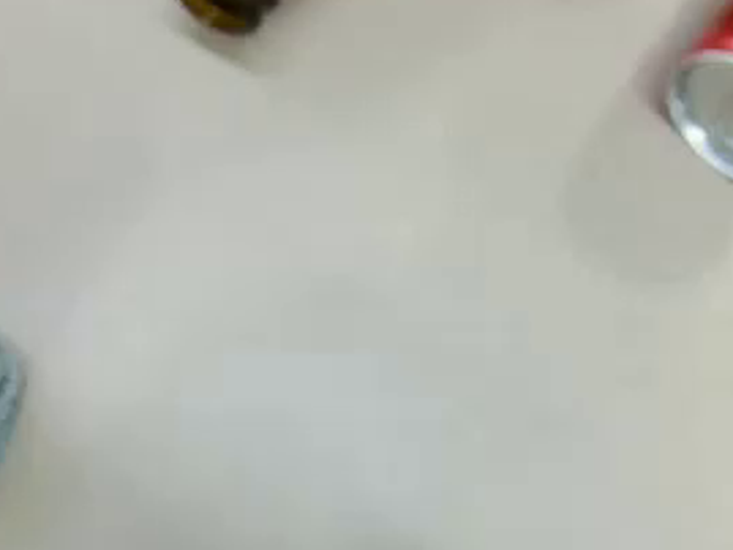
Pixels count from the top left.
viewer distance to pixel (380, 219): 0.269 m
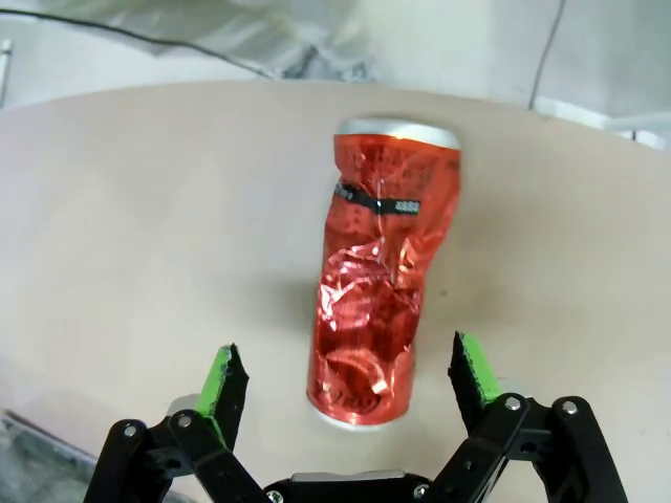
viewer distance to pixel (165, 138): 0.190 m
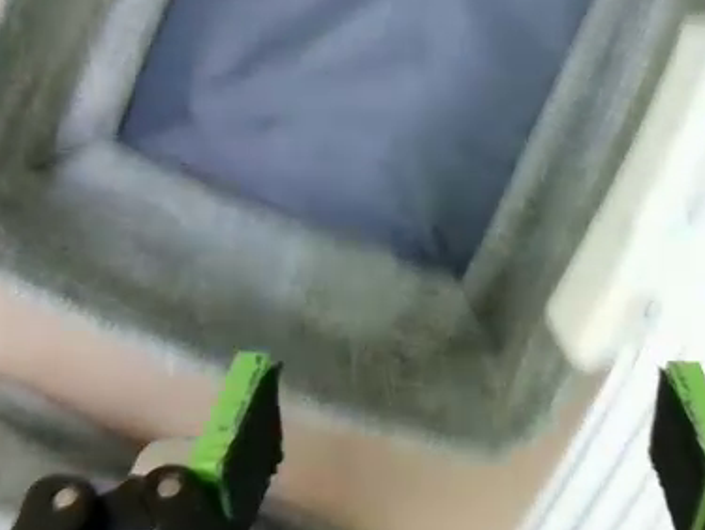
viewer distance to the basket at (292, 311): 0.274 m
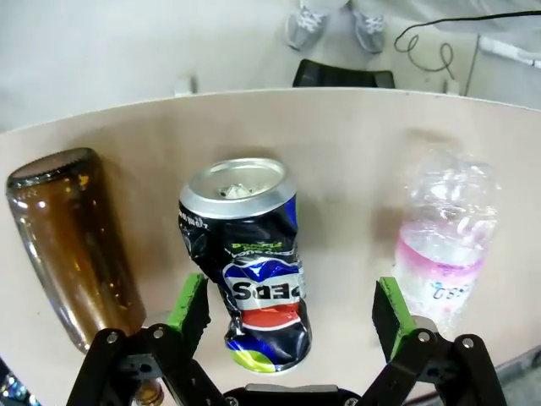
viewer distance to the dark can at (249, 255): 0.130 m
